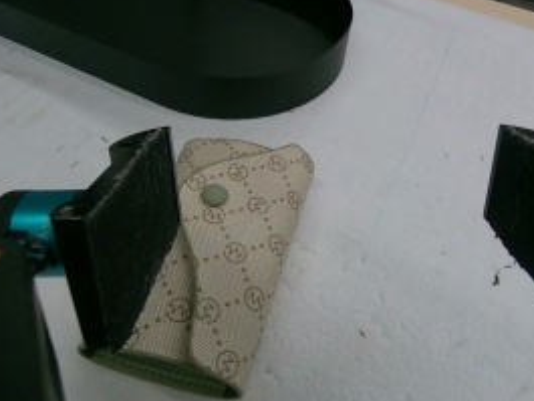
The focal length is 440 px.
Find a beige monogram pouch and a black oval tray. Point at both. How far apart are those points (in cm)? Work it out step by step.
Beige monogram pouch: pixel (190, 349), depth ≈ 13.7 cm
Black oval tray: pixel (208, 23), depth ≈ 31.1 cm
Gap in the image plane ≈ 16.7 cm
Depth gap = 31.1 - 13.7 = 17.4 cm
Straight-line distance = √(gap in the image plane² + depth gap²) = √(16.7² + 17.4²) = 24.1 cm
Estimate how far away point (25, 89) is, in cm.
24.9
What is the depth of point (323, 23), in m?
0.319
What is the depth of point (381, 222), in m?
0.213
